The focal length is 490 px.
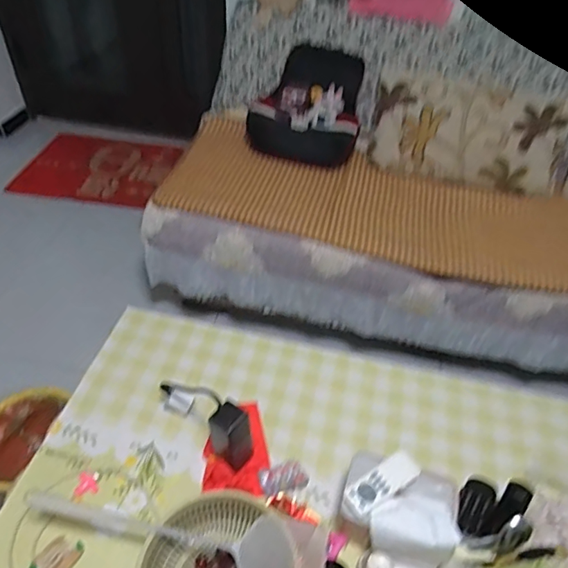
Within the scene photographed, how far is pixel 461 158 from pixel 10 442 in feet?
5.134

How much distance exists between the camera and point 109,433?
2.956 ft

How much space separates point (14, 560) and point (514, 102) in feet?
5.949

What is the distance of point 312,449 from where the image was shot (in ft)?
2.956

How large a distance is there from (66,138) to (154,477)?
217.0 cm

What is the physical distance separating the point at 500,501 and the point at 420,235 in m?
0.930

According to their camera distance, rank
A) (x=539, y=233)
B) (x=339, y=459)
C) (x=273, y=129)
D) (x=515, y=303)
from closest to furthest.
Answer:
1. (x=339, y=459)
2. (x=515, y=303)
3. (x=539, y=233)
4. (x=273, y=129)

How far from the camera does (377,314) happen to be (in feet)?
4.961

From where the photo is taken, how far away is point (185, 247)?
148.6 cm

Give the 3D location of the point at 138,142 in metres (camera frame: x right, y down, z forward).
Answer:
(-0.773, -0.751, 2.612)

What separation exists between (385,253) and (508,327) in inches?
17.01

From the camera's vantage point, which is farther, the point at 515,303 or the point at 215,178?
the point at 215,178

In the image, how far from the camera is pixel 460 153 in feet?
5.444

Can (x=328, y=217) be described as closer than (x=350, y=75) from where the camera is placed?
Yes

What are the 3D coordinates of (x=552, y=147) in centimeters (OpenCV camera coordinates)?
(88.5, -44.9, 162.6)

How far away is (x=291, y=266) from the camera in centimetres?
145.2

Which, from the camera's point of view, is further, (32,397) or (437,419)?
(32,397)

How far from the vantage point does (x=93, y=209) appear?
79.06 inches

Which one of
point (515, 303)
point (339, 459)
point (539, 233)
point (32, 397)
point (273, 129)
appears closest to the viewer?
point (339, 459)

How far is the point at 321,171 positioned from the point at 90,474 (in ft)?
4.040

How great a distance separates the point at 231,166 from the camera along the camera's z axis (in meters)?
1.679

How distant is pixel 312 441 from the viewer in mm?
911

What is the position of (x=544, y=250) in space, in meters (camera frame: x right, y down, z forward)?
(0.794, -0.103, 1.505)
